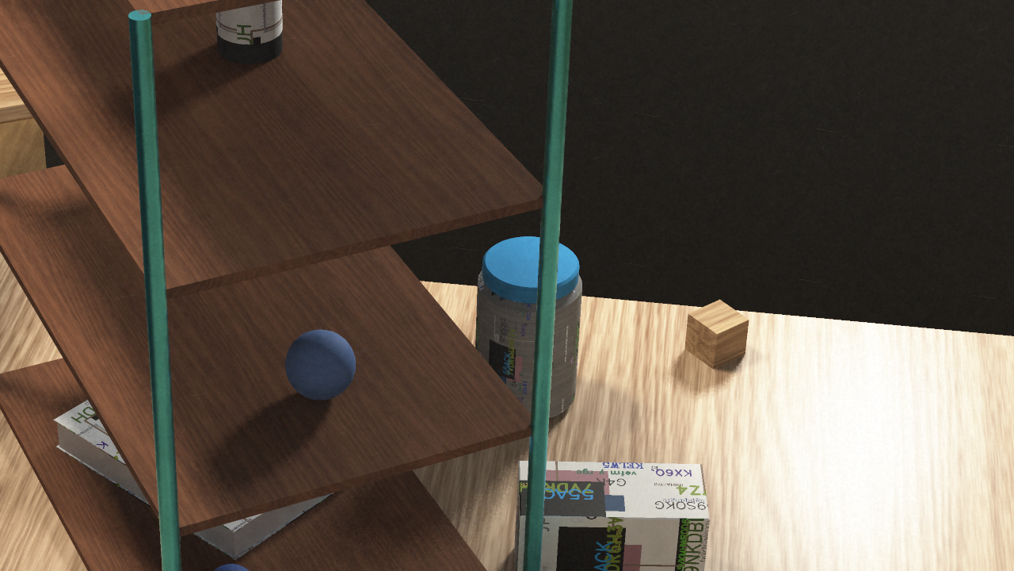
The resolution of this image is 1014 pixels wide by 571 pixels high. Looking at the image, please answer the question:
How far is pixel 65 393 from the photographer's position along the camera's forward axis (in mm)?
1867

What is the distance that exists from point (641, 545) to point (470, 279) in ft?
2.665

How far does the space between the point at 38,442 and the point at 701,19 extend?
788mm

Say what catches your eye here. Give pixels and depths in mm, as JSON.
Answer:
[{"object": "ball", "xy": [320, 365], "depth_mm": 1546}, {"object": "cube", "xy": [716, 334], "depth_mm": 1918}]

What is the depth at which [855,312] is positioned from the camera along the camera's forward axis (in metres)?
2.411

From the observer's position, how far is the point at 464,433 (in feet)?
5.094

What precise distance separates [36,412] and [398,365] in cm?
37.8

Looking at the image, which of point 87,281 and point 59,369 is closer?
point 87,281

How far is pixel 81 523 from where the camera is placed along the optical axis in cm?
173.8

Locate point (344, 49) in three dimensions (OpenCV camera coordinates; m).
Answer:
(-0.111, -0.160, 1.608)

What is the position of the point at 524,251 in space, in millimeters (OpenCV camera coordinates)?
(14, -26, 1836)

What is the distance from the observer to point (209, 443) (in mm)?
1534

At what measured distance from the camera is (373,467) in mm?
1520

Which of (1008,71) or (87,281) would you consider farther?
(1008,71)

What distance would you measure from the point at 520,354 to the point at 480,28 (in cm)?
54.4

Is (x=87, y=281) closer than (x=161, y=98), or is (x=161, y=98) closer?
(x=161, y=98)

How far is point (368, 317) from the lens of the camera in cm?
165.8

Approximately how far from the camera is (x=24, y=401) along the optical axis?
73.10 inches
